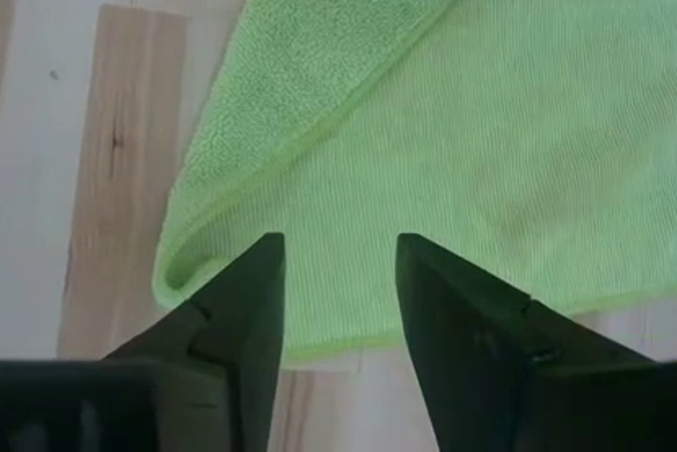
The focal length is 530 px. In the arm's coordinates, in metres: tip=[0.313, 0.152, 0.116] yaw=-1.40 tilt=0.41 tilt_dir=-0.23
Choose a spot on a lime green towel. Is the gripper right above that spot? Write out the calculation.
Lime green towel: at (483, 144)
Going straight down, the gripper lands at: (266, 208)
Gap right in the image ≈ 0.107 m
Gap up in the image ≈ 0.030 m
Image right, in the arm's axes = (cos(yaw), sin(yaw)) = (cos(-1.40), sin(-1.40)) = (0.170, -0.985)
Image up, in the arm's axes = (-sin(yaw), cos(yaw)) = (0.985, 0.170)
Move = gap right × image right + gap up × image up = 0.107 × (0.170, -0.985) + 0.030 × (0.985, 0.170) = (0.048, -0.100) m
New position = tip + move = (0.313, 0.152) + (0.048, -0.100) = (0.361, 0.052) m
Length of the move = √(0.048² + (-0.100)²) = 0.111 m
Lined up (within 0.02 m)? 0.111 ≥ 0.02, so no
